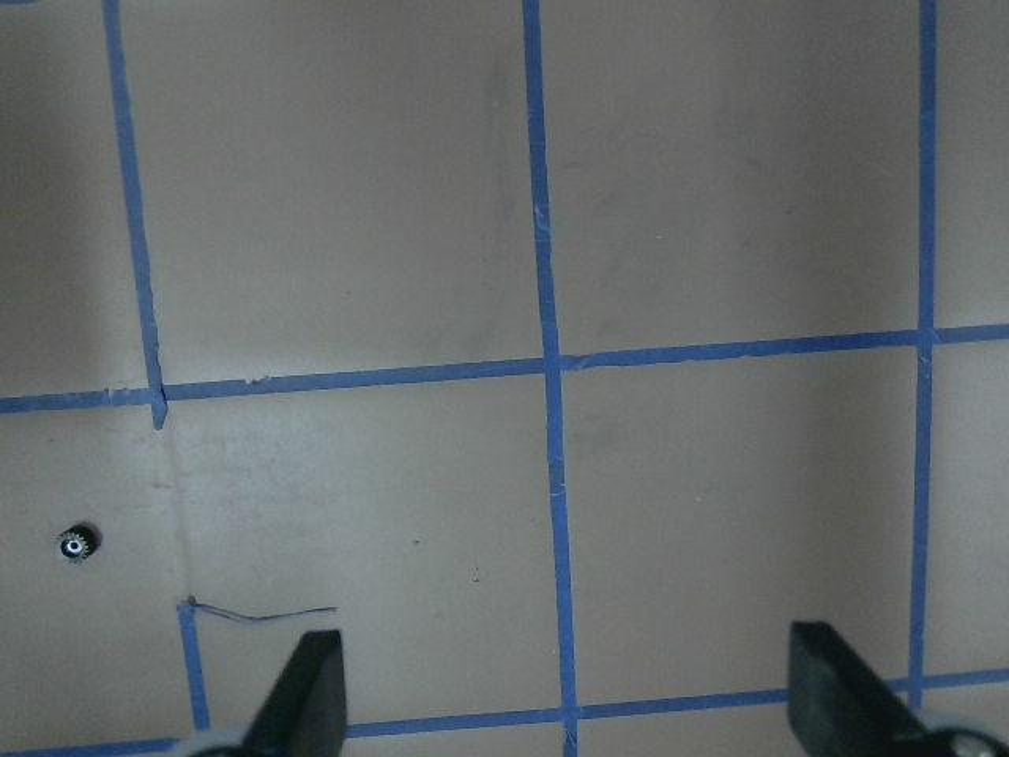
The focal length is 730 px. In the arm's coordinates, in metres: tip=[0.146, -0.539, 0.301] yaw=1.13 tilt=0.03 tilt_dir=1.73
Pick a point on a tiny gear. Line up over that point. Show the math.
Tiny gear: pixel (79, 543)
Spot straight below the gripper: (514, 424)
Offset right in the picture ≈ -0.280 m
Offset up in the picture ≈ -0.067 m
Picture right, in the arm's axes = (cos(yaw), sin(yaw)) = (cos(1.13), sin(1.13)) = (0.427, 0.904)
Picture up, in the arm's axes = (-sin(yaw), cos(yaw)) = (-0.904, 0.427)
Move = offset right · picture right + offset up · picture up = -0.280 · (0.427, 0.904) + (-0.067) · (-0.904, 0.427) = (-0.059, -0.282) m
New position = tip + move = (0.146, -0.539) + (-0.059, -0.282) = (0.087, -0.821) m
Length of the move = √((-0.059)² + (-0.282)²) = 0.288 m
Lined up to begin with (within 0.02 m)? 0.288 ≥ 0.02, so no
